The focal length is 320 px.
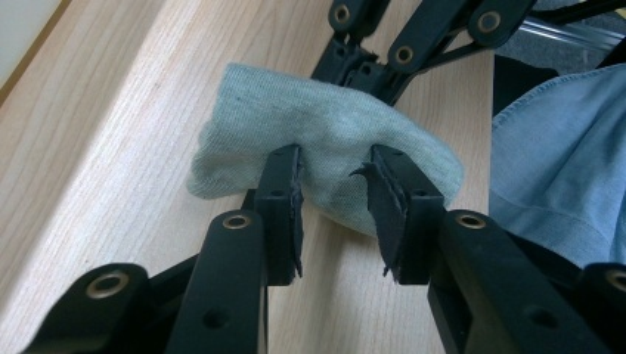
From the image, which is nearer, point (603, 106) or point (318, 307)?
point (318, 307)

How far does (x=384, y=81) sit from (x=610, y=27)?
44.94 inches

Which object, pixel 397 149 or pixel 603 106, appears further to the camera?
pixel 603 106

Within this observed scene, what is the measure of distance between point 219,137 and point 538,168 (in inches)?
9.26

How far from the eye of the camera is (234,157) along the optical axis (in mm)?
95

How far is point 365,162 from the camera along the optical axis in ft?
0.311

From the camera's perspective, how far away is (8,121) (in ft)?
0.446

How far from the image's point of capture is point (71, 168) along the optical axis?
13.2cm

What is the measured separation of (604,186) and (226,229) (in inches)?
9.26

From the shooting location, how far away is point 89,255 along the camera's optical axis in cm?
12.1

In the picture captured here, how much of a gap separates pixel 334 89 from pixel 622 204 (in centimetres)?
21.5

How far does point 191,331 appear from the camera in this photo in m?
0.047

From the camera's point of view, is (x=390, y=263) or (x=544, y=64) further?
(x=544, y=64)

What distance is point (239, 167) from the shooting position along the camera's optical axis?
98mm

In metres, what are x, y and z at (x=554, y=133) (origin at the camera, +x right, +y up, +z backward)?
(0.179, 0.033, -0.236)

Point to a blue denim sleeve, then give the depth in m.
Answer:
(561, 164), 0.230 m

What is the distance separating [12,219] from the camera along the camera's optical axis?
12.3cm

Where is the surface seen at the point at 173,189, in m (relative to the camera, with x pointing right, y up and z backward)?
(-0.058, -0.005, -0.133)
